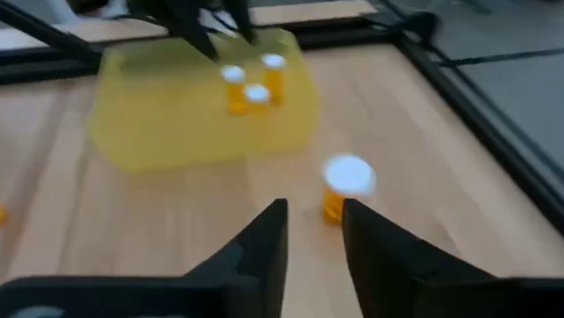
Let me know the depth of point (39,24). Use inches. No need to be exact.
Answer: about 17 in
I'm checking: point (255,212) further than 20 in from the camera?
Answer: no
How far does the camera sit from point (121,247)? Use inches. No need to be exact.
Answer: about 12 in
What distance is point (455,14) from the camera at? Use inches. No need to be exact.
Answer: about 99 in
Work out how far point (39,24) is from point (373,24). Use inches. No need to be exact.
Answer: about 21 in
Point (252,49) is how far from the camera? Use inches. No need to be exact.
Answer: about 19 in
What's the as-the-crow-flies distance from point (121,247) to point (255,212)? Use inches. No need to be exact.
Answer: about 5 in
